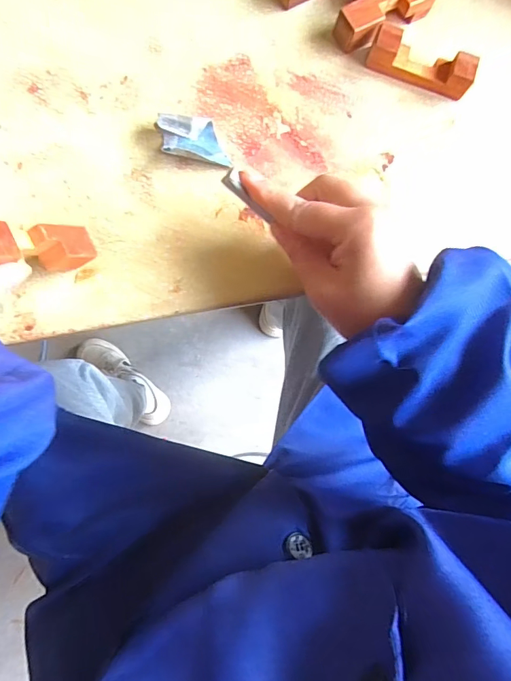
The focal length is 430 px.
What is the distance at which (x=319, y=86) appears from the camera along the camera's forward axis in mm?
318

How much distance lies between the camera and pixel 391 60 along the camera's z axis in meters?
0.307

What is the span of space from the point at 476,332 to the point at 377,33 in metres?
0.231

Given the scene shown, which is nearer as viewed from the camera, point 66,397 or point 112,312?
point 112,312

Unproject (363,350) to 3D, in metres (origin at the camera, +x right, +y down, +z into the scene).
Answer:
(0.056, 0.005, 0.224)

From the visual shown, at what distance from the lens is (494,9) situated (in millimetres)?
338

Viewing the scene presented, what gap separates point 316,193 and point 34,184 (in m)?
0.188

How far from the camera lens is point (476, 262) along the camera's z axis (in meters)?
0.221

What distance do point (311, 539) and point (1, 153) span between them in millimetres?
346

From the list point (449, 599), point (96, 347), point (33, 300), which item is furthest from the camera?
point (96, 347)

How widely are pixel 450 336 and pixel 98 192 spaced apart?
241 millimetres

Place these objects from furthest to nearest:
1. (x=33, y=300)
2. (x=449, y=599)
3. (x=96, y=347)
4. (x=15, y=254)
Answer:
(x=96, y=347)
(x=33, y=300)
(x=15, y=254)
(x=449, y=599)

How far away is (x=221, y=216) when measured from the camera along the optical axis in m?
0.297

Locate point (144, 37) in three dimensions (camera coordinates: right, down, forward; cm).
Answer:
(-8.0, -21.8, 30.8)

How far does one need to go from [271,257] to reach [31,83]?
8.09 inches

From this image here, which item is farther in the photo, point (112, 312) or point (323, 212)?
point (112, 312)

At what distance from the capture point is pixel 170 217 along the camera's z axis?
294 millimetres

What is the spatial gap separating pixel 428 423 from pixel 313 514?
0.430ft

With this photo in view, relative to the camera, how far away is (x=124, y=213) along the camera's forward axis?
0.292 m

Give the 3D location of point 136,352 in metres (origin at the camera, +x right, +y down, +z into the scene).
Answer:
(-0.267, 0.027, 0.962)

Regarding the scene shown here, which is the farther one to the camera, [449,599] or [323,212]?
[323,212]

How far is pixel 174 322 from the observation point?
979mm

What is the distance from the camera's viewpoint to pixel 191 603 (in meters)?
0.227
